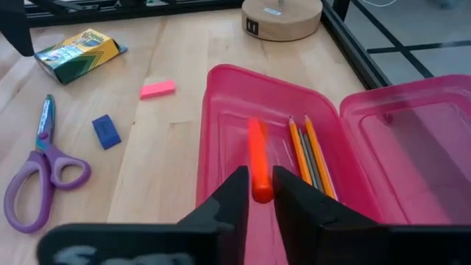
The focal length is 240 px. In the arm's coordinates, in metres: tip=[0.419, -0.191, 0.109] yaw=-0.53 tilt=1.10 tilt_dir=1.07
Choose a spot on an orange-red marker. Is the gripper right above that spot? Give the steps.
Orange-red marker: pixel (257, 165)
Where the gripper would land: (259, 175)
Gap right in the image ≈ 0.001 m
Gap up in the image ≈ 0.005 m
Image right, in the arm's axes = (cos(yaw), sin(yaw)) = (cos(-0.53), sin(-0.53)) = (0.863, -0.506)
Image up, in the arm's axes = (-sin(yaw), cos(yaw)) = (0.506, 0.863)
Move = gap right × image right + gap up × image up = 0.001 × (0.863, -0.506) + 0.005 × (0.506, 0.863) = (0.003, 0.004) m
Goal = tip + move = (0.419, -0.191) + (0.003, 0.004) = (0.422, -0.187) m
Distance to move = √(0.003² + 0.004²) = 0.005 m
Lined up (within 0.02 m)? 0.005 < 0.02, so yes
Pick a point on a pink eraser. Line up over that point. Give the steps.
Pink eraser: pixel (158, 88)
Where the gripper would land: (259, 175)
Gap right in the image ≈ -0.122 m
Gap up in the image ≈ 0.207 m
Image right, in the arm's axes = (cos(yaw), sin(yaw)) = (cos(-0.53), sin(-0.53)) = (0.863, -0.506)
Image up, in the arm's axes = (-sin(yaw), cos(yaw)) = (0.506, 0.863)
Move = gap right × image right + gap up × image up = -0.122 × (0.863, -0.506) + 0.207 × (0.506, 0.863) = (-0.001, 0.240) m
Goal = tip + move = (0.419, -0.191) + (-0.001, 0.240) = (0.418, 0.049) m
Distance to move = √((-0.001)² + 0.240²) = 0.240 m
Lined up before moving (within 0.02 m)? 0.240 ≥ 0.02, so no
